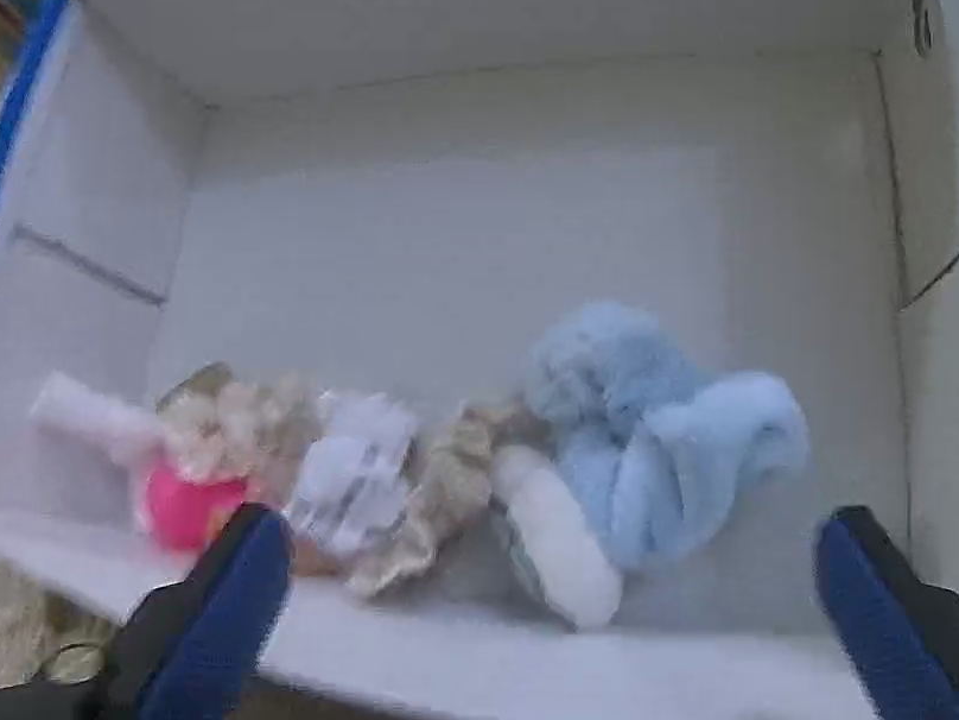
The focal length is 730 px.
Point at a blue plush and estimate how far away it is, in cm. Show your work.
Position in the image: (659, 446)
Opposite edges: (596, 303), (726, 520)
Span in pixels = √((726 - 596)² + (520 - 303)²) = 253 px
Physical span ≈ 7.2 cm
Depth = focal length · physical span / span in pixels = 730 · 7.2 / 253 = 20.8 cm
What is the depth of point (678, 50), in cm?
28.0
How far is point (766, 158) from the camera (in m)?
0.26
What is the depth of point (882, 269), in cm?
23.7
